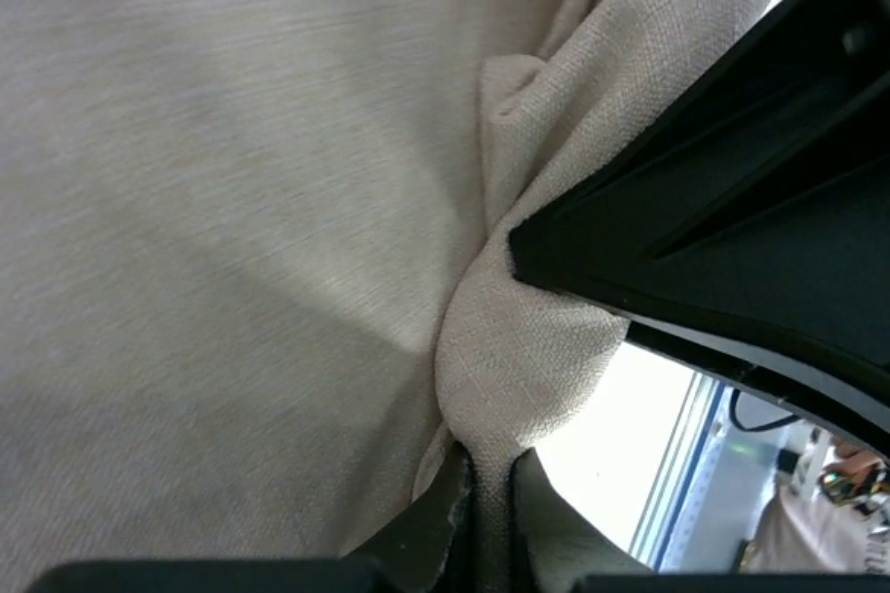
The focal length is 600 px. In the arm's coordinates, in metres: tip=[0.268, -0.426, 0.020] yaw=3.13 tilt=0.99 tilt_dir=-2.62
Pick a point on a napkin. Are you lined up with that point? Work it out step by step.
Napkin: at (511, 358)
Going straight down, the gripper lands at: (453, 427)
Error right in the picture ≈ -0.002 m
Error up in the picture ≈ 0.026 m
Picture right, in the arm's axes = (cos(yaw), sin(yaw)) = (cos(3.13), sin(3.13)) = (-1.000, 0.012)
Picture up, in the arm's axes = (-sin(yaw), cos(yaw)) = (-0.012, -1.000)
Move = error right × picture right + error up × picture up = -0.002 × (-1.000, 0.012) + 0.026 × (-0.012, -1.000) = (0.002, -0.026) m
New position = tip + move = (0.268, -0.426) + (0.002, -0.026) = (0.270, -0.452) m
Length of the move = √(0.002² + (-0.026)²) = 0.026 m
Lined up (within 0.02 m)? 0.026 ≥ 0.02, so no
